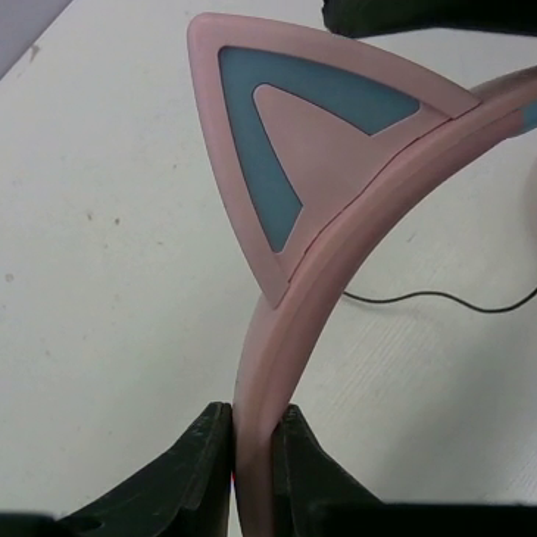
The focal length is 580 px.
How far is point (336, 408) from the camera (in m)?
0.44
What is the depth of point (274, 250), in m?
0.11
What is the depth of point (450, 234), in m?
0.46
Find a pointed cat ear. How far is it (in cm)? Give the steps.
Position in the image: (308, 111)
Endpoints: (194, 20), (362, 189)
Size in pixels = √((362 − 194)² + (189 − 20)²) = 238 px
True size ≈ 4.3 cm
Depth = focal length × true size ÷ size in pixels = 580 × 4.3 ÷ 238 = 10.5 cm
